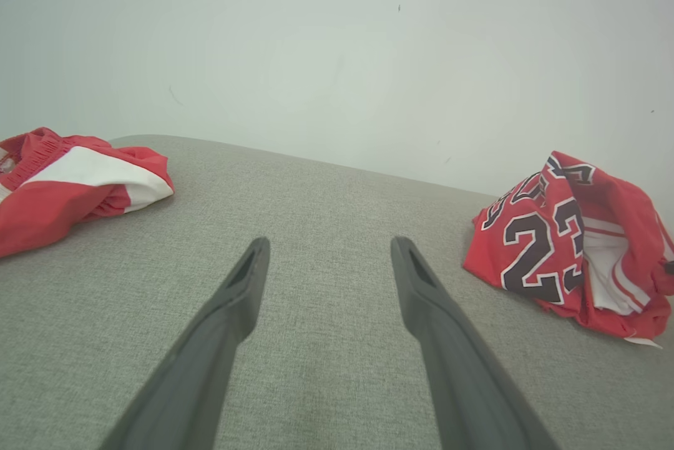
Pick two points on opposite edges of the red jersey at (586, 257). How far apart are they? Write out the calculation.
Actual size ≈ 12.1 cm
Opposite edges: (560, 316), (622, 179)
Size in the image = √((622 − 560)² + (316 − 179)²) = 150 px
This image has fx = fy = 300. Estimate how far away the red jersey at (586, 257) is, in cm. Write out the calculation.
Distance = focal length × actual size / size in the image = 300 × 12.1 / 150 = 24.2 cm
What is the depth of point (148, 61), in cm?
56.5
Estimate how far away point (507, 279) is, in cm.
25.8
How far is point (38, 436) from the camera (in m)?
0.139
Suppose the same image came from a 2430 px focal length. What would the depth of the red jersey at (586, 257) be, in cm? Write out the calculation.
Distance = focal length × actual size / size in the image = 2430 × 12.1 / 150 = 196.0 cm
